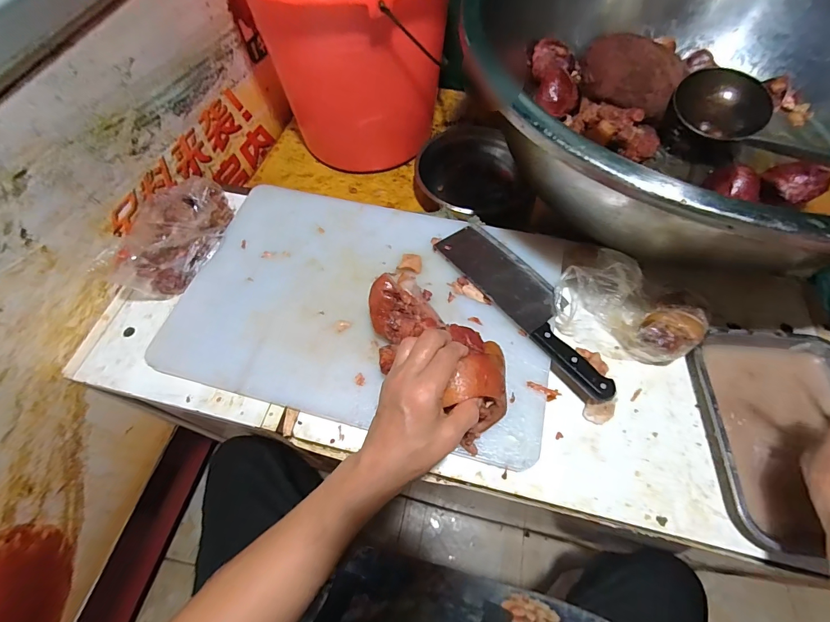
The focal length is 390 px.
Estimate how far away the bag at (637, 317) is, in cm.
47.8
